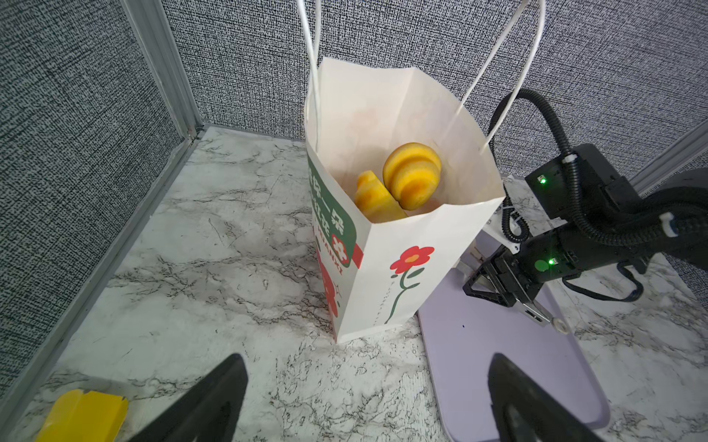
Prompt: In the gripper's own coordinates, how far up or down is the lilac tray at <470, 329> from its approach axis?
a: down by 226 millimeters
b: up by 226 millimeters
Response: a

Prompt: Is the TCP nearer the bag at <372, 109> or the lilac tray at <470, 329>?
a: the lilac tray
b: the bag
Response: b

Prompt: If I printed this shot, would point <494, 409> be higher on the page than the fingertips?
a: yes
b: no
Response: b

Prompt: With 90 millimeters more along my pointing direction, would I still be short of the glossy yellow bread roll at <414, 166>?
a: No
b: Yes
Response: b

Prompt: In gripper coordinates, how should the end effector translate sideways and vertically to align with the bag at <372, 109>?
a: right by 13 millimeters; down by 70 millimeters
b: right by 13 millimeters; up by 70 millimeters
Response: b

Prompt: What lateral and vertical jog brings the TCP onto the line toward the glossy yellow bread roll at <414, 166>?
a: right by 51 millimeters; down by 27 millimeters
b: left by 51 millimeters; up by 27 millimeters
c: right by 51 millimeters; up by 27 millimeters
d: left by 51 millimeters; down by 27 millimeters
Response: c

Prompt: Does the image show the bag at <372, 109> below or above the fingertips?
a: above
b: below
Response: a

